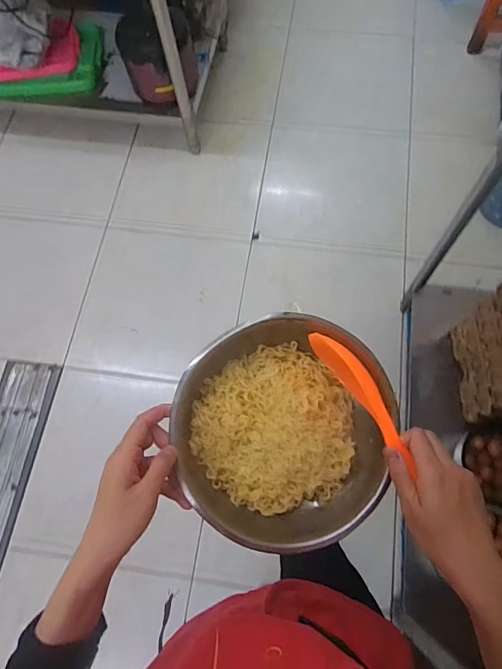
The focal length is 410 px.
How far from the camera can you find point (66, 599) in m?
0.320

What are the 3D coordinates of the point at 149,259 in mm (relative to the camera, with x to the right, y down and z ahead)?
(-367, -271, 1525)

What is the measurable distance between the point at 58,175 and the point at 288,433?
1.931 metres

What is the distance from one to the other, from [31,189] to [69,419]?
1086mm

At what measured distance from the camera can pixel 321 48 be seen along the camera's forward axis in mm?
2200

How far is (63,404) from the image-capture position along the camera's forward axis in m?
1.492

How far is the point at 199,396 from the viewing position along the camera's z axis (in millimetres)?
429

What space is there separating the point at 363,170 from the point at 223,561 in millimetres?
1553

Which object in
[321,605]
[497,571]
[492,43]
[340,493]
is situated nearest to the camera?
[497,571]

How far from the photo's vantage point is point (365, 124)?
179.4cm

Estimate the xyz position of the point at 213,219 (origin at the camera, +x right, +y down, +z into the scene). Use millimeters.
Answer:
(-158, -484, 1786)

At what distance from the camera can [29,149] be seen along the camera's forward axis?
186.5 cm

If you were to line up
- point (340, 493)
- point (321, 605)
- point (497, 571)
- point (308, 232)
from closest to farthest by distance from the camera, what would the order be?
point (497, 571) → point (340, 493) → point (321, 605) → point (308, 232)

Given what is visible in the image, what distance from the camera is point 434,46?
211.0 centimetres

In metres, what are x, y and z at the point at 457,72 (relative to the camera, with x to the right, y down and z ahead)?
(0.998, -1.259, 2.021)

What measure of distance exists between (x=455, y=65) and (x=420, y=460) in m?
2.353

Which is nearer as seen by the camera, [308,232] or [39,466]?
[39,466]

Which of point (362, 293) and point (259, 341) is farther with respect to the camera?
point (362, 293)

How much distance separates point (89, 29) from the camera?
172.4 centimetres

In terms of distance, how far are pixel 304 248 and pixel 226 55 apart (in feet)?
3.906

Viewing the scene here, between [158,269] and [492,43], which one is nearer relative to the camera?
[158,269]

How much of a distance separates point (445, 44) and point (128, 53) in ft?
5.067

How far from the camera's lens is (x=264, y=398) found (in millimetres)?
430
